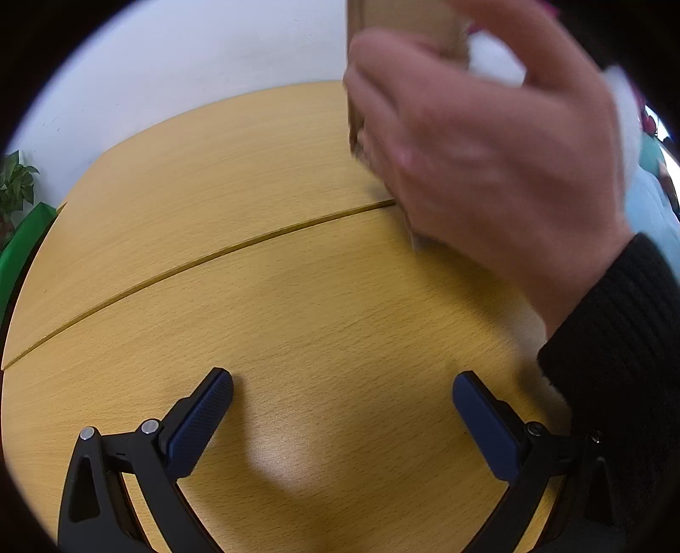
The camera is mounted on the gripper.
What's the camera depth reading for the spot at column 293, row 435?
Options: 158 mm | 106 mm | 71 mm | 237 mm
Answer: 106 mm
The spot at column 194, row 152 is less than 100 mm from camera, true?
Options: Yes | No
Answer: No
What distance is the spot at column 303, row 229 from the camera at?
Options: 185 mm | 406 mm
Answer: 185 mm
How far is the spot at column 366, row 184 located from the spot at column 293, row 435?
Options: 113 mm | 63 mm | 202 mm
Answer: 202 mm
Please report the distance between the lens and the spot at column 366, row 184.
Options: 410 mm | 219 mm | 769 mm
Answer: 219 mm
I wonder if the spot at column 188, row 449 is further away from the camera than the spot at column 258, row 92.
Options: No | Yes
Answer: No
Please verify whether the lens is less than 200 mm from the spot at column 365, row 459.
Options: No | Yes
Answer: Yes
